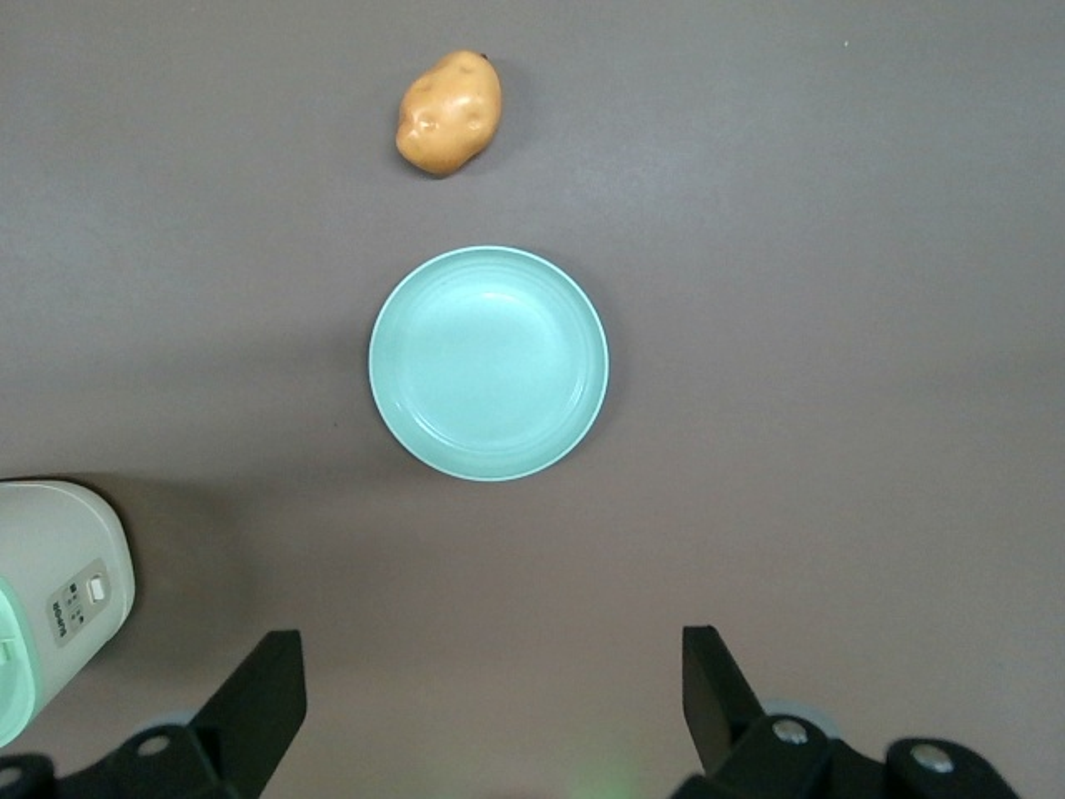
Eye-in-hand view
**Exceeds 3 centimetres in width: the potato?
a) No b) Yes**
b) Yes

